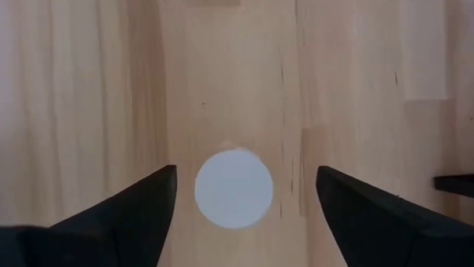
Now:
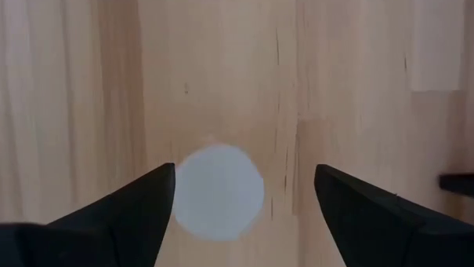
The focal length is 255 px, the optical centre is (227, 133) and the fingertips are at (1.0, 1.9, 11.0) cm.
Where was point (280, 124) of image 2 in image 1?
[286, 132]
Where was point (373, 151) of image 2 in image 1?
[371, 155]
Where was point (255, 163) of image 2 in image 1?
[265, 166]
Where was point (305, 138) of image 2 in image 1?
[309, 143]
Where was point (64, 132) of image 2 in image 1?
[98, 141]
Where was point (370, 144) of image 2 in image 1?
[368, 148]
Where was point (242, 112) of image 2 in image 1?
[252, 122]
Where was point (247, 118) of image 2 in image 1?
[257, 127]
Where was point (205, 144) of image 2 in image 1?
[222, 148]
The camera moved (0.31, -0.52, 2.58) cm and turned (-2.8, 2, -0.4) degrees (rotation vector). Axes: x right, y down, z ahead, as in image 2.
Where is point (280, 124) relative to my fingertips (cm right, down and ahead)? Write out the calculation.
In image 1: (286, 132)
Lens distortion: small
Without the rotation = (286, 132) rotated by (2.8, -2, 0.4) degrees = (277, 120)
Disparity in y = 120 − 124 = -4 px, too small to triangulate
Depth by eye ≈ 18.7 cm
Right of the camera = (x − centre x) × depth / focal length = (280 − 227) × 18.7 / 255 = 3.9 cm
Down from the camera = (y − centre y) × depth / focal length = (124 − 133) × 18.7 / 255 = -0.7 cm
From the fingertips = (right, down, depth) − fingertips = (3.9, -0.7, 18.7) − (1.0, 1.9, 11.0) = (2.9, -2.6, 7.7) cm
Between the fingers? no
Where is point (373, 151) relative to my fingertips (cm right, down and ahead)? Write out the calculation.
In image 1: (371, 155)
Lens distortion: small
Without the rotation = (371, 155) rotated by (2.8, -2, 0.4) degrees = (359, 143)
Disparity in x = 359 − 373 = -14 px
Pixels from centre = 359 − 227 = 132 px
Depth = (focal length × move right − pixels from centre × move ahead) / disparity = (255 × 0.31 − 132 × 2.58) / (-14) = (79.05 − 340.56) / (-14) = -261.51 / (-14) = 18.7 cm
Right of the camera = (x − centre x) × depth / focal length = (373 − 227) × 18.7 / 255 = 10.7 cm
Down from the camera = (y − centre y) × depth / focal length = (151 − 133) × 18.7 / 255 = 1.3 cm
From the fingertips = (right, down, depth) − fingertips = (10.7, 1.3, 18.7) − (1.0, 1.9, 11.0) = (9.7, -0.6, 7.7) cm
Between the fingers? no
